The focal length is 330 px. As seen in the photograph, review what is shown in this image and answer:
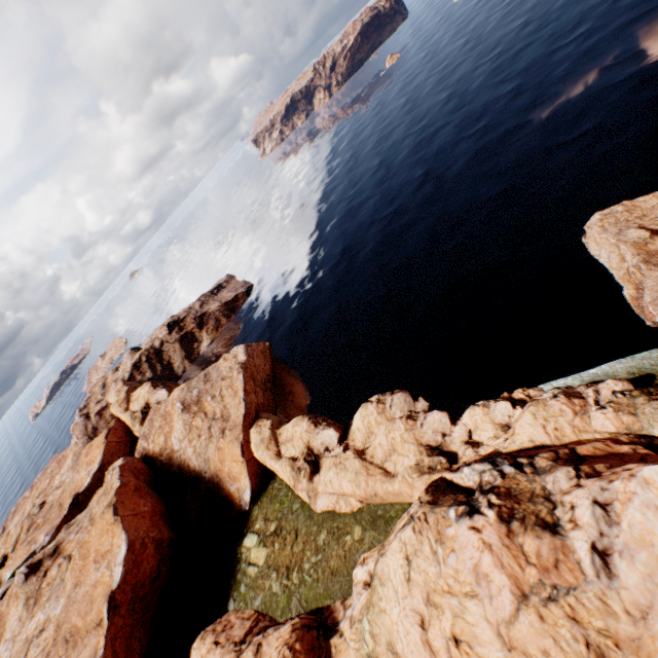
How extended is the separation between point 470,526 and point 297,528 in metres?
20.1

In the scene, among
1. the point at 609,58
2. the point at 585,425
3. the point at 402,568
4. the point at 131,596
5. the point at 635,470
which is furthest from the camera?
the point at 609,58

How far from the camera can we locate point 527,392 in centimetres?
2698

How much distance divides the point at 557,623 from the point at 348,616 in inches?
509

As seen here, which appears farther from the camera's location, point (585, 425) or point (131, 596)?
point (131, 596)

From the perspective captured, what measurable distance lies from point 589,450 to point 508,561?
27.4 feet

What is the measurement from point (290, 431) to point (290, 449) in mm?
2084

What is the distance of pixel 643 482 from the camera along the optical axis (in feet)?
47.4

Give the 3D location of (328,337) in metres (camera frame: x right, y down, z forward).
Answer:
(-0.08, 1.33, 49.94)

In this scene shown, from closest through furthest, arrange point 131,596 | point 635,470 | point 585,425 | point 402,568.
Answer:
point 635,470, point 402,568, point 585,425, point 131,596

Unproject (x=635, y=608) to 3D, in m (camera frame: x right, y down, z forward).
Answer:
(12.27, 11.16, 13.15)

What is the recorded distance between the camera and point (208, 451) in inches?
1761

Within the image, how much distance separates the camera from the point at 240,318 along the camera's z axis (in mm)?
76750

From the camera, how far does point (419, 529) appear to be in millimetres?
17984

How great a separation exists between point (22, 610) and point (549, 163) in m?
85.0

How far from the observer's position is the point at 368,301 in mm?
48562

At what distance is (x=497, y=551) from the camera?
599 inches

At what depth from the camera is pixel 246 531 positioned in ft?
116

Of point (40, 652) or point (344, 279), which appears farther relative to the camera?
point (344, 279)

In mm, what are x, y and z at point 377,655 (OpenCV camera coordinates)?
(2609, 17441, 17578)

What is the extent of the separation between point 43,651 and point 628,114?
8228cm

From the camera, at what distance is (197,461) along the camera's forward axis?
4516cm

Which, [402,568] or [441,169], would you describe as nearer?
[402,568]
